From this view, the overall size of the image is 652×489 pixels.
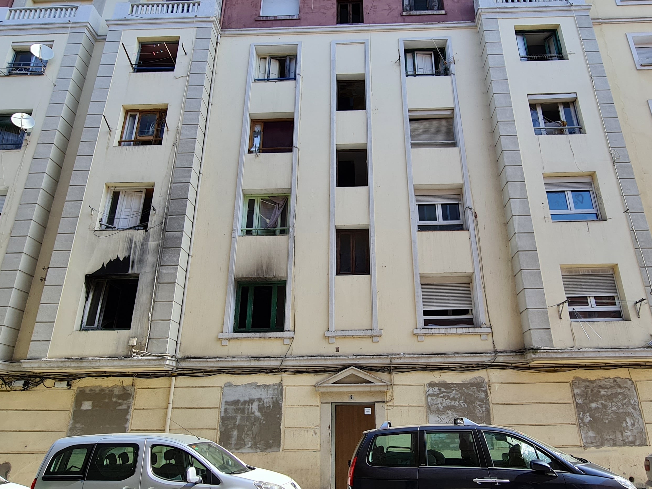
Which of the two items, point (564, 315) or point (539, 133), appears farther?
point (539, 133)

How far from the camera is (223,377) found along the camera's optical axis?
35.6 feet

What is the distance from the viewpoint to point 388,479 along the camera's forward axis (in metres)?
6.29

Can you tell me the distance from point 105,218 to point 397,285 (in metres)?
8.25

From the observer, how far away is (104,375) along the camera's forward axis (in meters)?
11.0

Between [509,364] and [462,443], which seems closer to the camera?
[462,443]

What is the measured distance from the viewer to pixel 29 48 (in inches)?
607

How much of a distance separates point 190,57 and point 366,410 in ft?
39.2

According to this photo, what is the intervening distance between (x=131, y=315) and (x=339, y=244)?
18.5 ft

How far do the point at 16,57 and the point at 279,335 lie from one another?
13.1 meters

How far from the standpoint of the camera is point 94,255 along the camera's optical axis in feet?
39.9

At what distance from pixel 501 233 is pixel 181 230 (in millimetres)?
8463

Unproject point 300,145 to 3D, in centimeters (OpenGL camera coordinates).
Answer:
(-72, 288, -1342)

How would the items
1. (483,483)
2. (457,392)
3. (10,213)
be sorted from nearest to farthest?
(483,483)
(457,392)
(10,213)

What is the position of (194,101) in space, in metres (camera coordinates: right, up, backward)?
(-3.89, 4.25, -13.85)

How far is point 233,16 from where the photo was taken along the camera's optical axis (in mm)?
16227

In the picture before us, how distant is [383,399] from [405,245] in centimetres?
397

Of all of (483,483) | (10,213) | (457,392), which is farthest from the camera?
(10,213)

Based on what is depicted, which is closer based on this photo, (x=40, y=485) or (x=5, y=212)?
(x=40, y=485)

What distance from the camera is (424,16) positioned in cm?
1556

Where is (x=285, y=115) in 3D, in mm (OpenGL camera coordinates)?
(-1207, 3956, -14167)

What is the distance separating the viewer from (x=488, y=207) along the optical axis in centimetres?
1225

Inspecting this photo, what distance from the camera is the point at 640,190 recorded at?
40.4 ft
